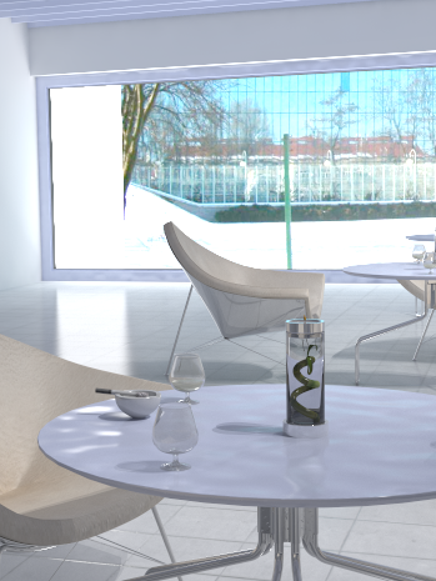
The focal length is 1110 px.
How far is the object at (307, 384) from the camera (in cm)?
180.5
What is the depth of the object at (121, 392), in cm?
197.8
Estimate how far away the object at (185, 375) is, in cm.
208.4
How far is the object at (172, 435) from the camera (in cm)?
161.4
